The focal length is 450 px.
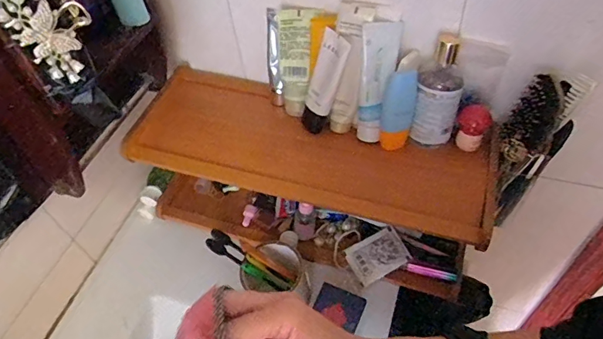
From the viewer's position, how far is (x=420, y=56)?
563mm

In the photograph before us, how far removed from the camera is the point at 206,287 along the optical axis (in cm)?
69.2

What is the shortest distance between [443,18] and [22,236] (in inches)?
25.22

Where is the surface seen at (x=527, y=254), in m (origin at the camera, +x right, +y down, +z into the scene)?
(0.409, 0.154, 0.804)

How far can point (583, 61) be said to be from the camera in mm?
515

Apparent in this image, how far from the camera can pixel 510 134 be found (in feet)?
1.722

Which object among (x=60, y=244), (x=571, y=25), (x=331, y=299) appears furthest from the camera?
(x=60, y=244)

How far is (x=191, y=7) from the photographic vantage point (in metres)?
0.618

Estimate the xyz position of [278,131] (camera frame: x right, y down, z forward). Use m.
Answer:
(-0.032, -0.053, 0.621)

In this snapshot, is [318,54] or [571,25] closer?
[571,25]

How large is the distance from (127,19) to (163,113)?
0.146 meters

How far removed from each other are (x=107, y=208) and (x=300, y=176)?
34.8 cm

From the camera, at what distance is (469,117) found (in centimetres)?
55.9

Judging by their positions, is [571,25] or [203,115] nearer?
[571,25]

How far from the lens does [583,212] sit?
2.249 ft

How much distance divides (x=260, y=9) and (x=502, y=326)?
0.805 m

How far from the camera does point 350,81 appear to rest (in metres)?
0.568

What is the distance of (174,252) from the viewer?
717 mm

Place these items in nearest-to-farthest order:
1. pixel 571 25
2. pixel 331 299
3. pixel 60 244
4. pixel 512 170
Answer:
pixel 571 25 < pixel 512 170 < pixel 331 299 < pixel 60 244

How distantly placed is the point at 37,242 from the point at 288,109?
1.368 feet

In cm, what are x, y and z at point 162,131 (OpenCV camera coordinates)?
(-19.8, -5.5, 63.2)

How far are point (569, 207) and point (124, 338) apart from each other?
70.1cm

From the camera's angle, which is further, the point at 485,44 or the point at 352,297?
the point at 352,297
